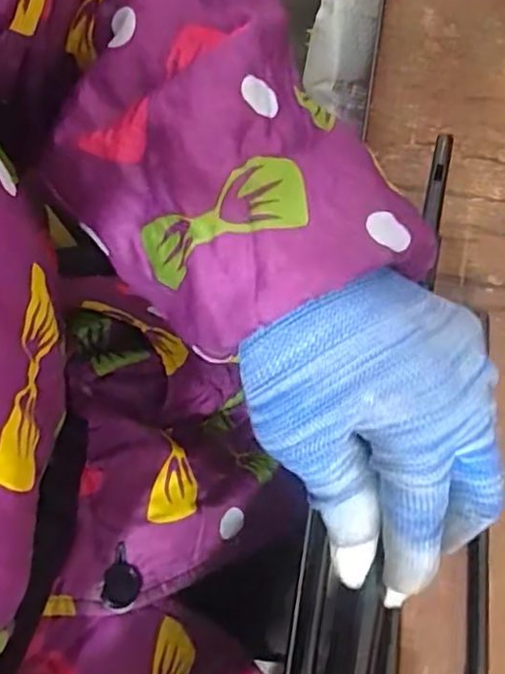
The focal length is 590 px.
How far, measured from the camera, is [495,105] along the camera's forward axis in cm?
34.1

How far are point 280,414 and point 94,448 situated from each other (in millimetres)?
182

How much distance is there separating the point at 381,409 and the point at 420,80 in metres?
0.27

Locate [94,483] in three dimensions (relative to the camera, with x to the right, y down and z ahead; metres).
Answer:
(-0.078, 0.071, 0.337)

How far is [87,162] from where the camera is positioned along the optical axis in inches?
8.46

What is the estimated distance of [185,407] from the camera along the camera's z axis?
0.38m

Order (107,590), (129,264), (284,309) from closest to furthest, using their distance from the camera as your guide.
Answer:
(284,309) < (129,264) < (107,590)

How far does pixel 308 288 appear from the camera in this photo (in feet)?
0.58

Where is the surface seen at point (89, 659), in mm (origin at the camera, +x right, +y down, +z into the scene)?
(-70, 142, 312)

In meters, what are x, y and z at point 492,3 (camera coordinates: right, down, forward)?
(0.165, -0.230, 0.360)

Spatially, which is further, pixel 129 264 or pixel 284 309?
pixel 129 264

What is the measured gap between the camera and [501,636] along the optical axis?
264 mm

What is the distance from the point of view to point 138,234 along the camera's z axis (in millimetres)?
217

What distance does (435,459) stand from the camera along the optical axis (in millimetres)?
174

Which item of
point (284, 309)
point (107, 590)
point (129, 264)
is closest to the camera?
point (284, 309)

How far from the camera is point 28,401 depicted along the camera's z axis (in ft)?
0.70

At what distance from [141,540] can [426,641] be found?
0.14 meters

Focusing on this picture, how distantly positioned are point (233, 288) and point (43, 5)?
0.450ft

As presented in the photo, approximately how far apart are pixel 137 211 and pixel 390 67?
23.5 cm

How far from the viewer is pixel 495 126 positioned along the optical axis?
1.097 feet

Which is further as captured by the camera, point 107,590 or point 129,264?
point 107,590

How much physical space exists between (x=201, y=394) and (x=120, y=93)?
206mm
